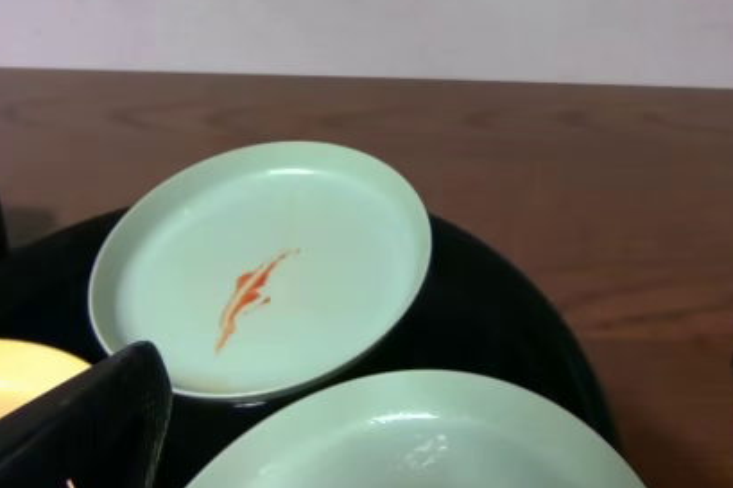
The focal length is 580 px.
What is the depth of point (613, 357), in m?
0.304
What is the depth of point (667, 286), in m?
0.352
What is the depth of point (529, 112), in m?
0.551
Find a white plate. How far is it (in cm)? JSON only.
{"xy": [296, 214], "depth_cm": 36.1}
